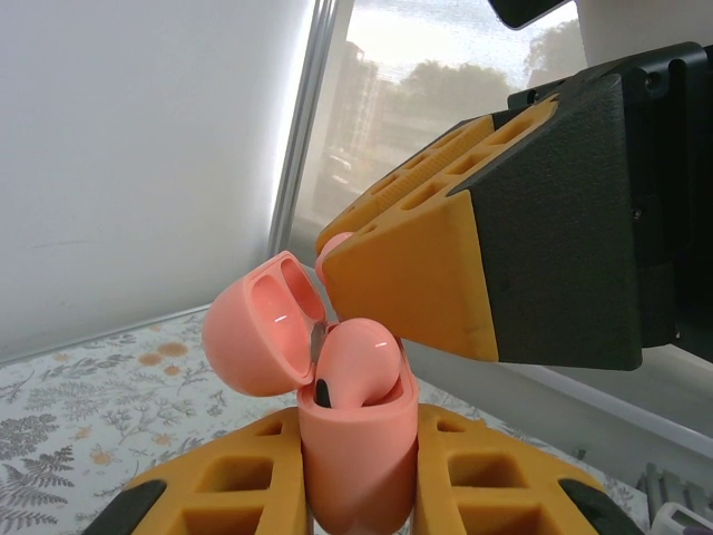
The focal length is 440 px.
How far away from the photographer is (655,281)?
0.097 m

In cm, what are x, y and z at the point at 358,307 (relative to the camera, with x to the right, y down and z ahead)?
(0.1, 0.9, 10.3)

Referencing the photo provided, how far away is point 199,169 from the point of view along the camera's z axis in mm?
728

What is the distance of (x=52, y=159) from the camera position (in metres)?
0.539

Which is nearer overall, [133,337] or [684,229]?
[684,229]

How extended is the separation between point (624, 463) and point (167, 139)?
0.873 m

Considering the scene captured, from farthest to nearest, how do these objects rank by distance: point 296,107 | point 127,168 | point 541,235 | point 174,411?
point 296,107, point 127,168, point 174,411, point 541,235

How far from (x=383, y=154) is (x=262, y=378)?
0.786 m

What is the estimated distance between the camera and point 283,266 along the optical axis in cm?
10.2

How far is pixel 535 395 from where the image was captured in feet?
2.458

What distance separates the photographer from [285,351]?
76mm

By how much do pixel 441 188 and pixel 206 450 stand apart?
0.070 meters

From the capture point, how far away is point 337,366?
7.4 centimetres

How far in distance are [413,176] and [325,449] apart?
7.9cm

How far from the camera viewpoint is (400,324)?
97 millimetres

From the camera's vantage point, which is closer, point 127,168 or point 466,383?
point 127,168

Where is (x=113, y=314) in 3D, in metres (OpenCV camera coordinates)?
(-0.377, 0.074, 0.689)
